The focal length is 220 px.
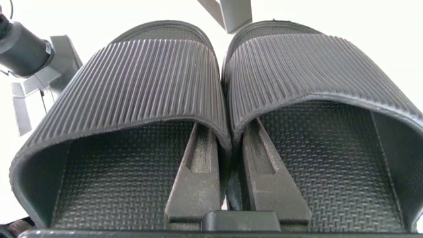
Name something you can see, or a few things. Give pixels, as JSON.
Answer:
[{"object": "black slippers", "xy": [158, 73]}]

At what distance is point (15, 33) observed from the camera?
115.3 cm
